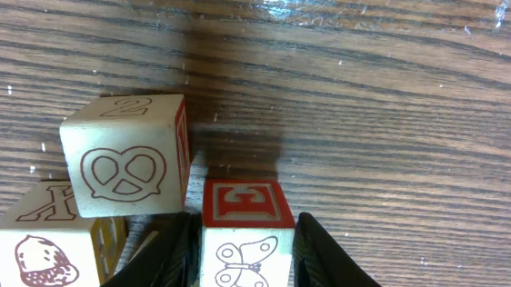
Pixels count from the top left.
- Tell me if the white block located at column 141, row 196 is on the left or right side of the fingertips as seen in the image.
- Left
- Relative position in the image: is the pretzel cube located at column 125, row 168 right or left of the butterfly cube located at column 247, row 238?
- Left
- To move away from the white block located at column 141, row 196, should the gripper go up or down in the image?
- Down
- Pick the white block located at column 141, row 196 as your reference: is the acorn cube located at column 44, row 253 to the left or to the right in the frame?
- Left
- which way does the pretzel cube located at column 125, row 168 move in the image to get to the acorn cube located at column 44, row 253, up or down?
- Down
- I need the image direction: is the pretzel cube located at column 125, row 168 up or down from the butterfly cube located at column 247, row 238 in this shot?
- Up
